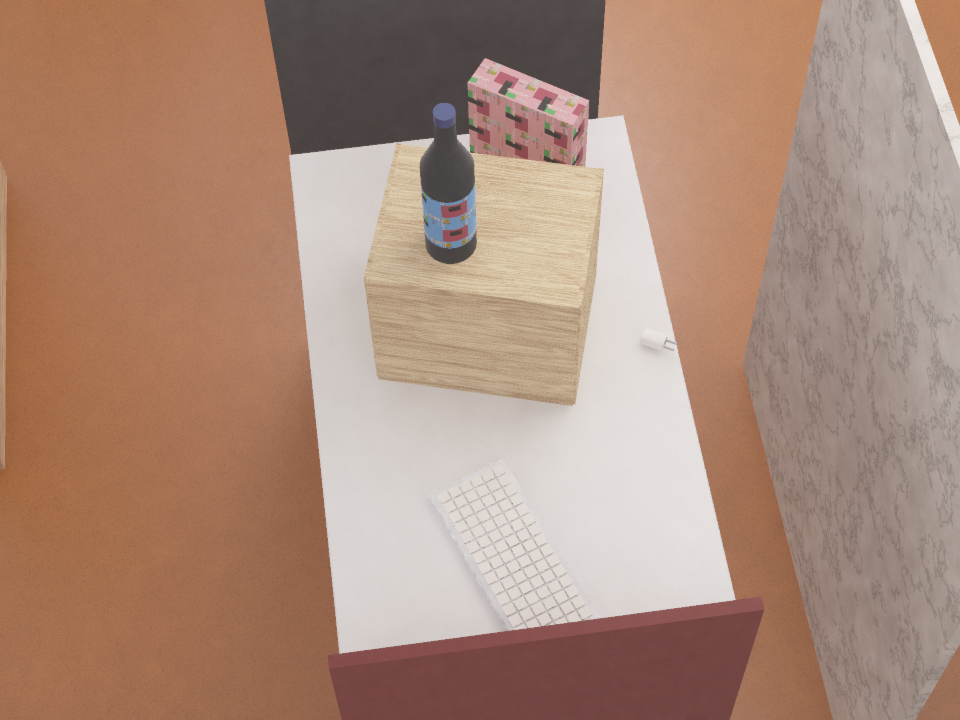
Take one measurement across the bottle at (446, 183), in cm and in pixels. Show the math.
True size: about 7.3 cm
Opposite edges: (421, 185), (474, 181)
Apparent size = sqrt((474 - 421)^2 + (185 - 181)^2) = 53 px
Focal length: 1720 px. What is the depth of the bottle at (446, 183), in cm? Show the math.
Distance from the camera = focal length * true size / apparent size = 1720 * 7.3 / 53 = 236.9 cm
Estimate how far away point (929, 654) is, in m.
2.721
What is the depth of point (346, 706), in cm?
249.4
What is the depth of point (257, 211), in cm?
409.4
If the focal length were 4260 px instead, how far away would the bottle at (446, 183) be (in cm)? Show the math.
Distance from the camera = focal length * true size / apparent size = 4260 * 7.3 / 53 = 586.8 cm
